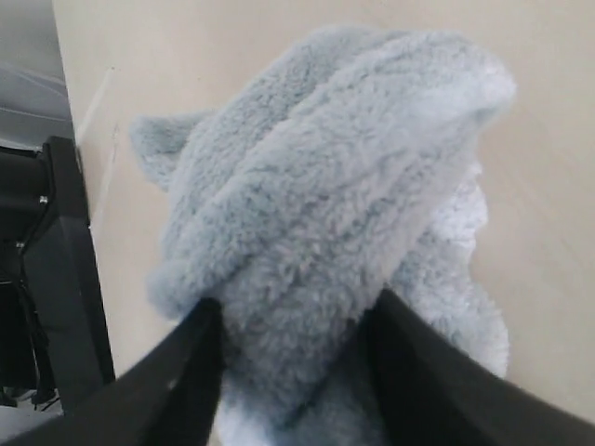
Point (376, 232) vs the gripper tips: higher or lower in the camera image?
higher
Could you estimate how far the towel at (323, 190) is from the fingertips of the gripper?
0.038 m
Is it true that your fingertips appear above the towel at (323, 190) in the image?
no
